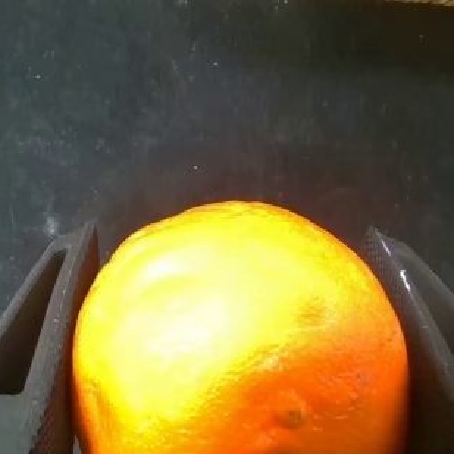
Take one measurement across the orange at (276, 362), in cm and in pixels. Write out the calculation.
Physical size ≈ 6.1 cm
Endpoints: (74, 362), (406, 362)
Apparent size = 406 - 74 = 332 px
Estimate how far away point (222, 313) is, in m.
0.08
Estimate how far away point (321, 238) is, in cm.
9.1
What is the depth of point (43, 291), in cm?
10.6
